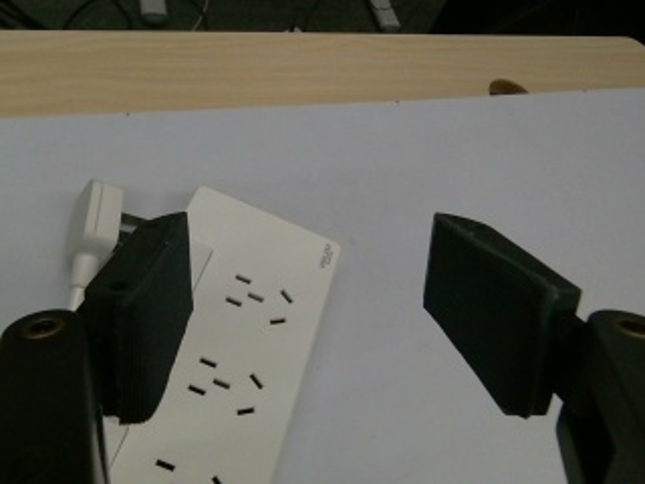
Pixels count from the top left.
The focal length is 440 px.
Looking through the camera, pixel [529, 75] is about 451 millimetres away.
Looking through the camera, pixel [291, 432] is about 214 millimetres away.
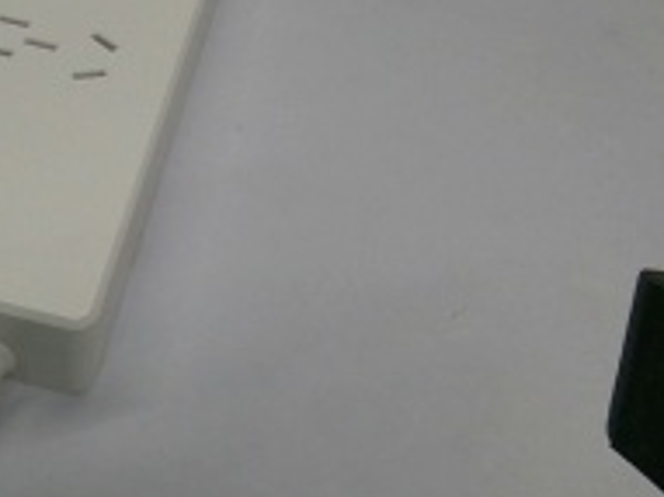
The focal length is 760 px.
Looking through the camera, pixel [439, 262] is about 203 millimetres away.
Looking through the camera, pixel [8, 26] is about 181 millimetres away.
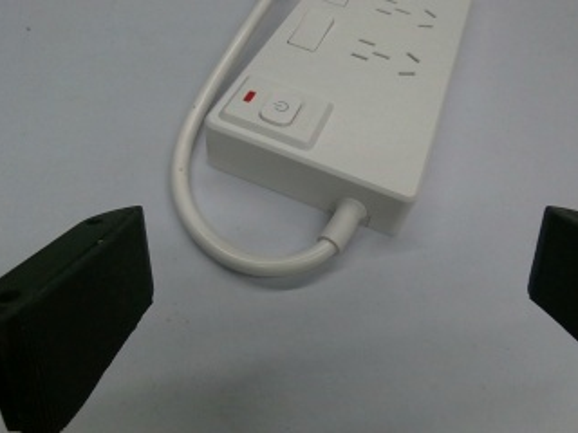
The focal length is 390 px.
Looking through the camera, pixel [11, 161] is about 165 millimetres away.
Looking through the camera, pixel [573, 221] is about 79 millimetres away.
